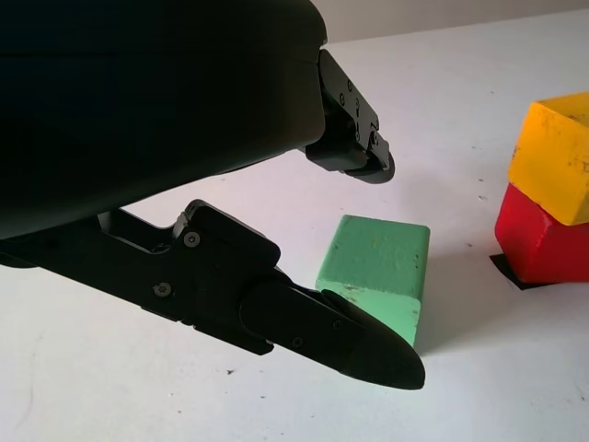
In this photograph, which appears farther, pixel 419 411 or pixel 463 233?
pixel 463 233

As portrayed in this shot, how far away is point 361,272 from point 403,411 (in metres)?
0.066

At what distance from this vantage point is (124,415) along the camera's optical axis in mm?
170

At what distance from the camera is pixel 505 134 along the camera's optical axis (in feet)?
1.081

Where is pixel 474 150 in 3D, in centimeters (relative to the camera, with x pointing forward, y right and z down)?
(31.5, 15.8, -5.9)

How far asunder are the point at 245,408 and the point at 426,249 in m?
0.113

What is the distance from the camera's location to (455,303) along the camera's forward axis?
0.669ft

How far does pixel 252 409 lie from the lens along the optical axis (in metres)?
0.168

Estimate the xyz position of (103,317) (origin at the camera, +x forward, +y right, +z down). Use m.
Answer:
(0.217, -0.115, 0.060)

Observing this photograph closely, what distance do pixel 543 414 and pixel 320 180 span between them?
209 millimetres

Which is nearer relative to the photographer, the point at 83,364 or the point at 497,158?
the point at 83,364

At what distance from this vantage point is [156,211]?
295 mm

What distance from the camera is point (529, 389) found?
164 mm

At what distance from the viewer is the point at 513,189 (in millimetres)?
207

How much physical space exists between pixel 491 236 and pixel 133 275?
9.19 inches

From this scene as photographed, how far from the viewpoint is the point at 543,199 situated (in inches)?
7.08

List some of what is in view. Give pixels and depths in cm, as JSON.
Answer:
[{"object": "green block", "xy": [376, 279], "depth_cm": 15.7}]

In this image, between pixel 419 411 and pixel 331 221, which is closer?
pixel 419 411
